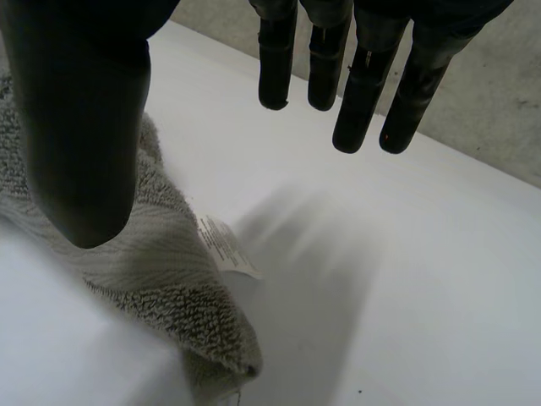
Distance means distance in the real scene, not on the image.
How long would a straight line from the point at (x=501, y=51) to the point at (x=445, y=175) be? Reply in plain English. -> Roughly 23.3 cm.
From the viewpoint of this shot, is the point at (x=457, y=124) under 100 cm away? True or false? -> True.
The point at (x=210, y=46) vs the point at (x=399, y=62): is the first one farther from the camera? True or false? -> True.
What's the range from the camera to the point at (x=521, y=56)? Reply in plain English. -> I'd say 50.3 cm.
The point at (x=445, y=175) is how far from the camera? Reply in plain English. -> About 46.4 cm from the camera.
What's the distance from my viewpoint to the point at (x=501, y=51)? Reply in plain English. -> 51.2 cm from the camera.
